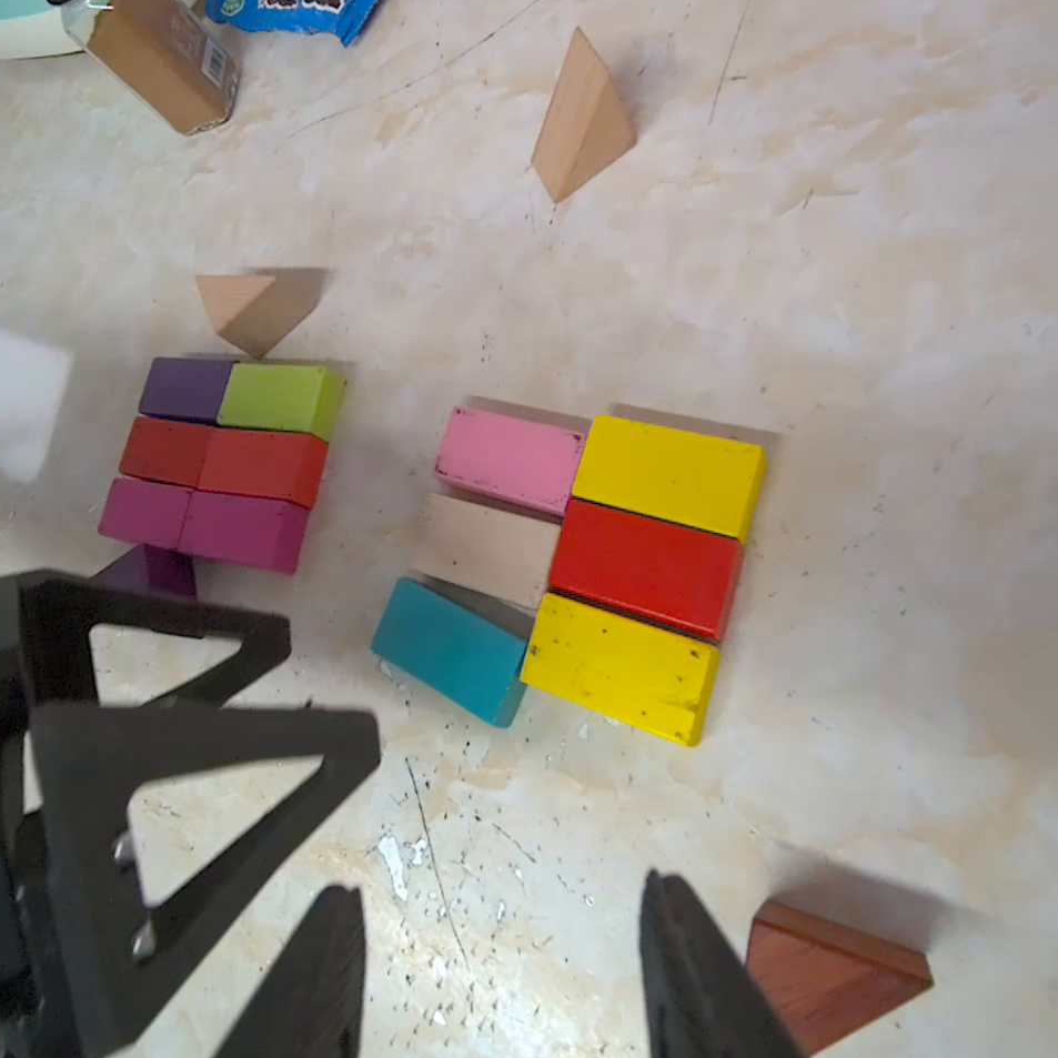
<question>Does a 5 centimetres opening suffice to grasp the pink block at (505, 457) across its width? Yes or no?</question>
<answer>yes</answer>
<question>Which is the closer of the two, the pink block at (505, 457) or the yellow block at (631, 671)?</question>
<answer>the yellow block</answer>
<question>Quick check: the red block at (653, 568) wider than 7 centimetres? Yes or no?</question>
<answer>no</answer>
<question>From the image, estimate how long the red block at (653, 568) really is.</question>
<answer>6.2 centimetres</answer>
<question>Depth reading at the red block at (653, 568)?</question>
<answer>25.3 centimetres</answer>
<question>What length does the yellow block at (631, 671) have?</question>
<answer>6.2 centimetres</answer>
